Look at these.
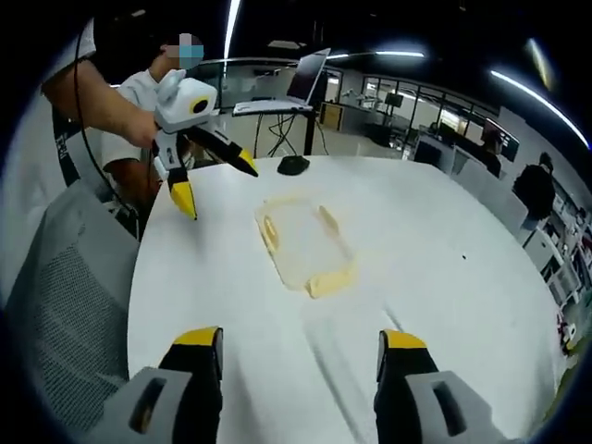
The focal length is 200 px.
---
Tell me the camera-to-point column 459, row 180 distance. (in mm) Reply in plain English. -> Its depth is about 707 millimetres.
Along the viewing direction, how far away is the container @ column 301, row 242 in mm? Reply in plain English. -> Looks like 294 millimetres.
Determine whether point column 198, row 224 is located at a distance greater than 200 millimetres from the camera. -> yes
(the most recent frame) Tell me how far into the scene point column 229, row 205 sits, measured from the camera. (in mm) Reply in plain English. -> Roughly 349 millimetres from the viewpoint.
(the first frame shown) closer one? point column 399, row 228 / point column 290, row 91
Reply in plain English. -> point column 399, row 228
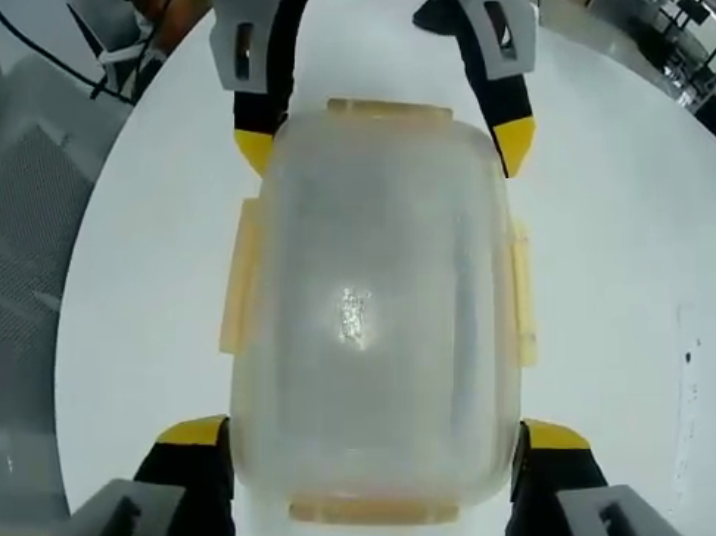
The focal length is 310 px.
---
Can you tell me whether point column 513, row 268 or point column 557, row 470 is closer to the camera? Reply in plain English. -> Point column 557, row 470, by the look of it.
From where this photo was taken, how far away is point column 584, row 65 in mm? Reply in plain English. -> Estimated at 287 millimetres.
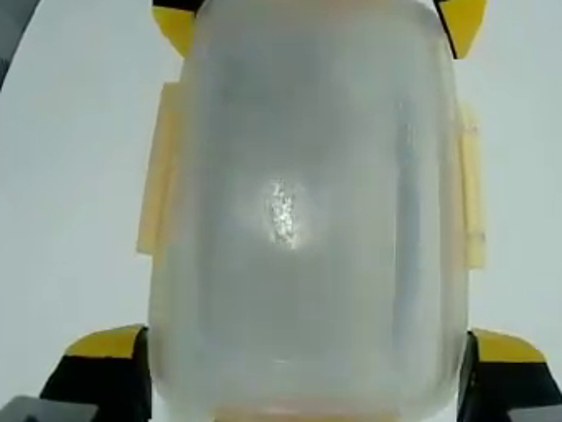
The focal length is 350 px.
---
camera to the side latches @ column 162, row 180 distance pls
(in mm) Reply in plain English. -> The camera is 113 millimetres from the side latches @ column 162, row 180.
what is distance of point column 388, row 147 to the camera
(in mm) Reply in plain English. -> I'd estimate 110 millimetres.
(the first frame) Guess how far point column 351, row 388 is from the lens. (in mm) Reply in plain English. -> The camera is 147 millimetres from point column 351, row 388.
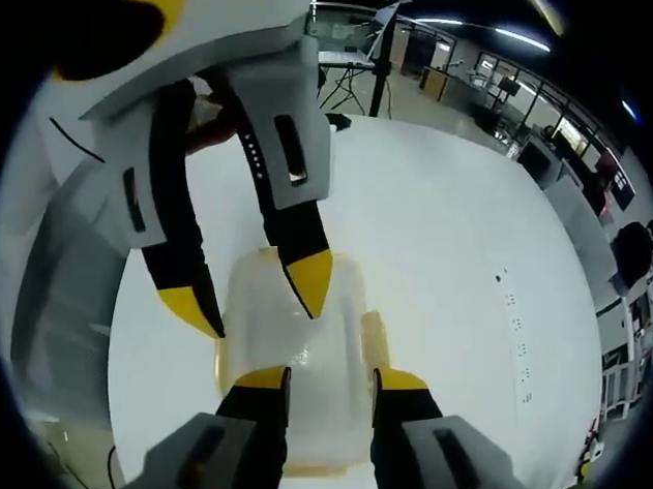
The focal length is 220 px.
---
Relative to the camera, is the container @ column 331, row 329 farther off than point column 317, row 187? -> yes
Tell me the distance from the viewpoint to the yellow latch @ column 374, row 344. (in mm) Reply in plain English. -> The yellow latch @ column 374, row 344 sits about 210 millimetres away.
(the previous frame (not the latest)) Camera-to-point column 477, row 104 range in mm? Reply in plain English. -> I'd estimate 192 millimetres.
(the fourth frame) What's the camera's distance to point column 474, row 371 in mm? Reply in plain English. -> It's roughly 192 millimetres from the lens.
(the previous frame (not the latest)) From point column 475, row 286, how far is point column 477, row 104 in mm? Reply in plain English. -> Around 115 millimetres, point to point.
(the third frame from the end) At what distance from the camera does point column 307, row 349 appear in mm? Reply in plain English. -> Estimated at 103 millimetres.
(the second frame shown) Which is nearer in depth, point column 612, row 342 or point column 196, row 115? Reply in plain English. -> Point column 612, row 342.
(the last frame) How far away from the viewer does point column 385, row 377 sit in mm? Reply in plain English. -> About 90 millimetres.
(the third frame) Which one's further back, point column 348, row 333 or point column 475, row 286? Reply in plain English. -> I think point column 475, row 286.
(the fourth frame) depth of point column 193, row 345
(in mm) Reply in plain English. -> Approximately 189 millimetres.
